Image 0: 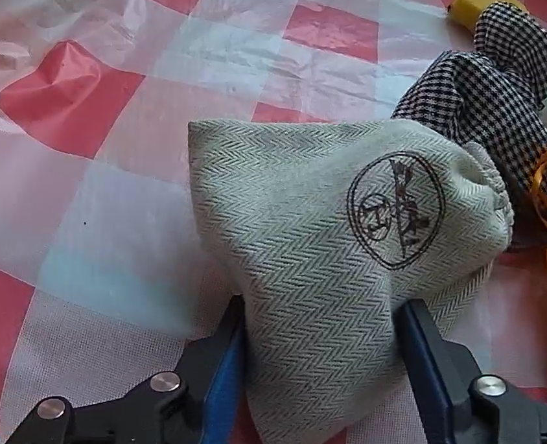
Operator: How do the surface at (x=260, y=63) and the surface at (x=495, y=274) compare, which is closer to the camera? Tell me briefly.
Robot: Closer: the surface at (x=495, y=274)
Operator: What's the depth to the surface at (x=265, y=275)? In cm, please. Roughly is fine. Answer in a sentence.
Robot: Its depth is about 10 centimetres.
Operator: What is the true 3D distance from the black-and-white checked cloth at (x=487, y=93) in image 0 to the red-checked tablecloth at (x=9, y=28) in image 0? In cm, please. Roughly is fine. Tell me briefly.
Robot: approx 23 centimetres
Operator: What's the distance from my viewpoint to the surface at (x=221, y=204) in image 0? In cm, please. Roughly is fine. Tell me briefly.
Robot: Depth: 10 centimetres.
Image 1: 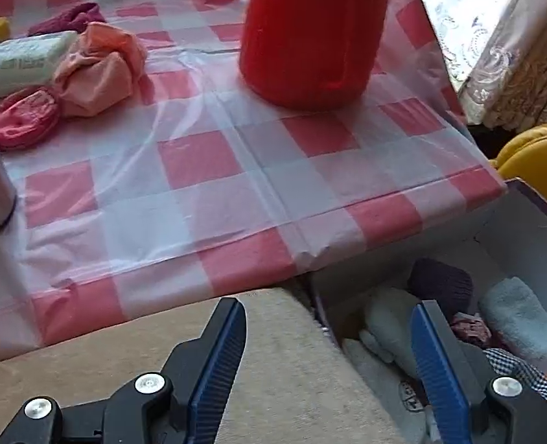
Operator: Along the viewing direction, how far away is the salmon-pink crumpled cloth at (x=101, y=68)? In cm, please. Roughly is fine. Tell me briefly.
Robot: Looks like 31 centimetres.
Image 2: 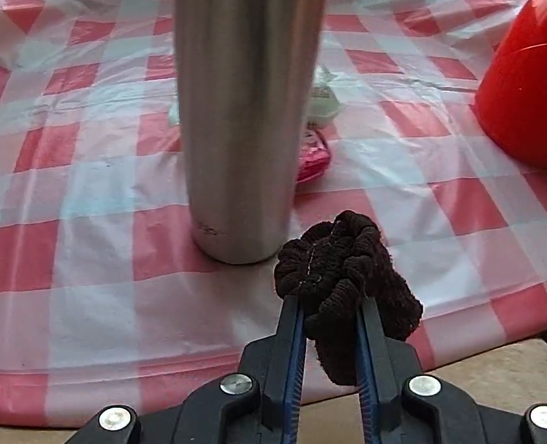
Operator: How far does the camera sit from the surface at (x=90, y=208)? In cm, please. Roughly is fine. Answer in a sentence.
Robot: I'd estimate 26 centimetres.
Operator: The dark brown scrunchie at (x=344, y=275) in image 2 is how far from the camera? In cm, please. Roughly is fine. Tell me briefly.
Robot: Depth: 12 centimetres.
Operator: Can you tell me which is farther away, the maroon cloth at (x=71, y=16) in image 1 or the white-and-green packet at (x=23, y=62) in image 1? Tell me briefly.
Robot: Looks like the maroon cloth.
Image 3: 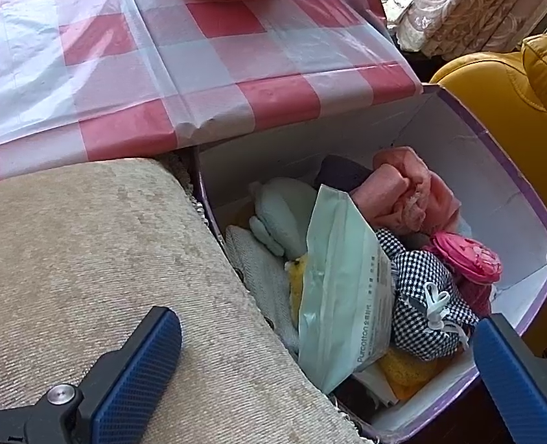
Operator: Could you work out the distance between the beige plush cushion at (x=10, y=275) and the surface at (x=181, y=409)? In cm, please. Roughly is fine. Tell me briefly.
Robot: Estimated: 7 centimetres.
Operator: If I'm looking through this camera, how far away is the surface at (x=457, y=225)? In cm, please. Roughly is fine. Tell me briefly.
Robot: 40 centimetres or so.
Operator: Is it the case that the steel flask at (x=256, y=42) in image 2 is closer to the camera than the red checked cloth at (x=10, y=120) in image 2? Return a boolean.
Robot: true
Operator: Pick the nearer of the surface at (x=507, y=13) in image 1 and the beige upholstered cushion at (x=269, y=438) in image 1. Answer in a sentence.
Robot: That would be the beige upholstered cushion at (x=269, y=438) in image 1.
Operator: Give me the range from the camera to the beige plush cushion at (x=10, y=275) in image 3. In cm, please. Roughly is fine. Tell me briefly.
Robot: 11 centimetres, roughly.
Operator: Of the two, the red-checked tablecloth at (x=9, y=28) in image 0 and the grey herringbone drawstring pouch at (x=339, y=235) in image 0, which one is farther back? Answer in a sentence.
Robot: My answer is the red-checked tablecloth.
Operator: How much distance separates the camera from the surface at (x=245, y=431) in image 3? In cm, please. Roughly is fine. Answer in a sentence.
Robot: The surface at (x=245, y=431) in image 3 sits about 10 centimetres away.
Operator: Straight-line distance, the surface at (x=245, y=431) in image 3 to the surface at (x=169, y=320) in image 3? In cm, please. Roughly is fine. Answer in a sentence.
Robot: That's roughly 4 centimetres.
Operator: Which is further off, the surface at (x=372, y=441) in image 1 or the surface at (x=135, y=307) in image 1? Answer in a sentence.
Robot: The more distant is the surface at (x=135, y=307) in image 1.
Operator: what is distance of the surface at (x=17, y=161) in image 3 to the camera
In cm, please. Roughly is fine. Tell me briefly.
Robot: Approximately 19 centimetres.
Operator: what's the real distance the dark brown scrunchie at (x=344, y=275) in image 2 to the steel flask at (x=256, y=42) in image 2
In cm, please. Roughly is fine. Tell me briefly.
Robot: roughly 9 centimetres
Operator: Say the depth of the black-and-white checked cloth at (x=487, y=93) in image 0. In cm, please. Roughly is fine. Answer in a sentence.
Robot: The depth is 15 centimetres.
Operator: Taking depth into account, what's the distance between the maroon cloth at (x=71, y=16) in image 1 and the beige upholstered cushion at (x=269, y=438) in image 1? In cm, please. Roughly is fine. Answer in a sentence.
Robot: The distance is about 46 centimetres.
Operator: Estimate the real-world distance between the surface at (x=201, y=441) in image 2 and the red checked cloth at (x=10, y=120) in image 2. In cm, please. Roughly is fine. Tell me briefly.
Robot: Looks like 38 centimetres.
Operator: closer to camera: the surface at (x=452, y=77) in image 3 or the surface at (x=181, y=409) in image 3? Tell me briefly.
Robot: Closer: the surface at (x=181, y=409) in image 3
